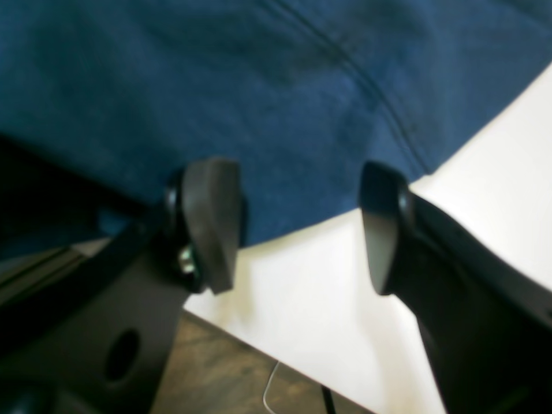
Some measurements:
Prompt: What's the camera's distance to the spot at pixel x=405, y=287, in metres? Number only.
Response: 0.084

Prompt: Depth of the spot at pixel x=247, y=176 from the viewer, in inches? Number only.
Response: 5.0

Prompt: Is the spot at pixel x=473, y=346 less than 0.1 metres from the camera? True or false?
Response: True

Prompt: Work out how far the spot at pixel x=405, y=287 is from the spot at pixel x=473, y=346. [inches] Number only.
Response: 0.9

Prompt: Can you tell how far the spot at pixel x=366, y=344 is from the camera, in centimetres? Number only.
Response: 15.6

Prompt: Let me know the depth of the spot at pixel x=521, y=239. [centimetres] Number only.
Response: 14.4

